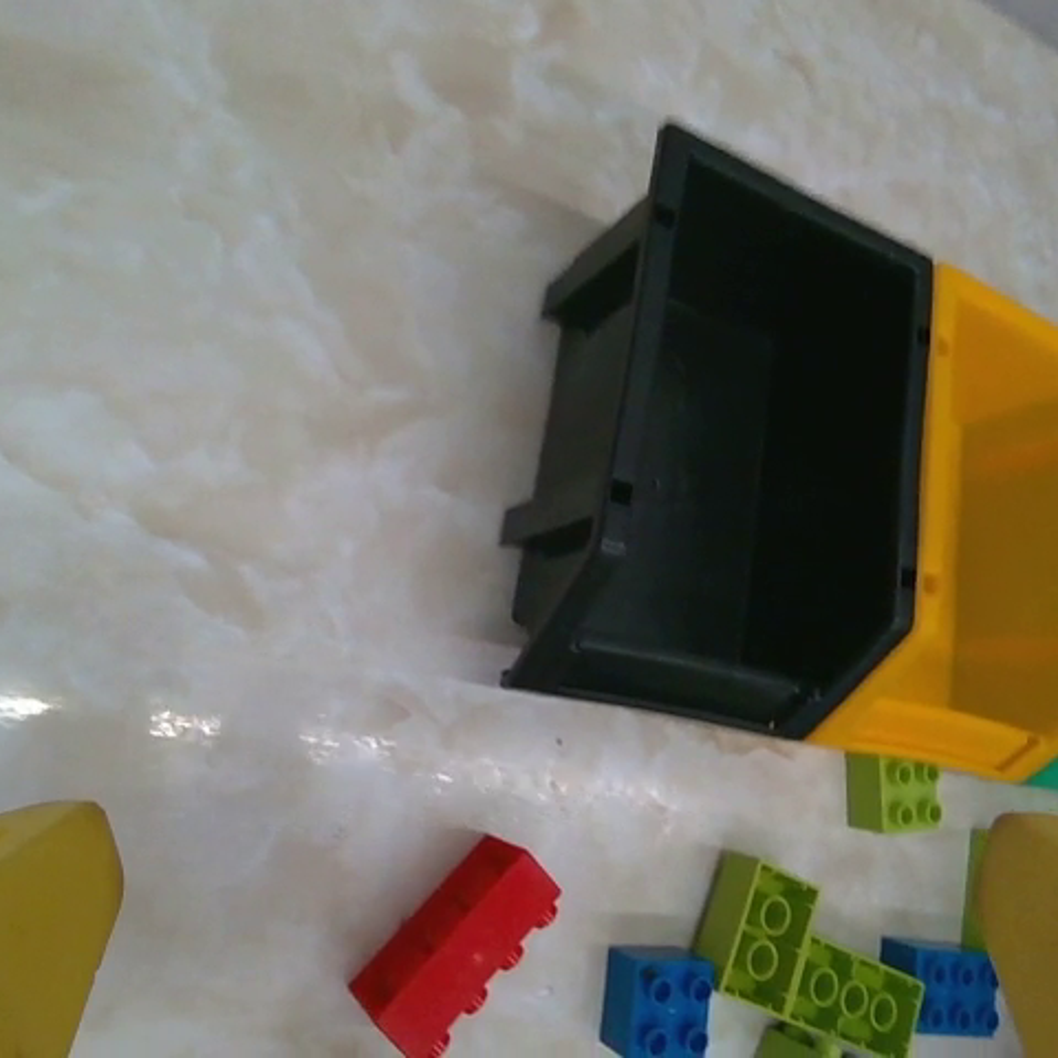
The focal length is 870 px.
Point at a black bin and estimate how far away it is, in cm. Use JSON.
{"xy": [715, 534], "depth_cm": 34.9}
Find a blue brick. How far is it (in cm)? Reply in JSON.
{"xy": [655, 986], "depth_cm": 28.7}
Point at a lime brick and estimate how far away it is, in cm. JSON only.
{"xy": [754, 926], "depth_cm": 31.7}
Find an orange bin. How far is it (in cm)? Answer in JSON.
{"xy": [1019, 655], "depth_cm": 37.0}
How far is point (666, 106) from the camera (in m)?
0.375
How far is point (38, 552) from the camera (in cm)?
24.8
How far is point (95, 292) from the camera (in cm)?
26.4
